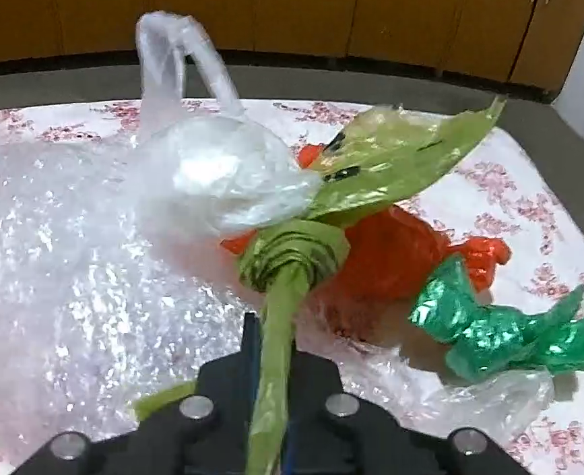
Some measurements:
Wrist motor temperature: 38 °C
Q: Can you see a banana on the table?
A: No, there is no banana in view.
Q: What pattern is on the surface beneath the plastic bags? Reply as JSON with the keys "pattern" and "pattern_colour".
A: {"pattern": "floral", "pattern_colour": "pinkish red"}
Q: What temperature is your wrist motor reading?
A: 38 °C
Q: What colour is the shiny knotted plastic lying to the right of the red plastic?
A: Green
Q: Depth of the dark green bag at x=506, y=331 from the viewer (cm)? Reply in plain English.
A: Looks like 16.5 cm.
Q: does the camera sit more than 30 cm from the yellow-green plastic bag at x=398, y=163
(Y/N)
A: N
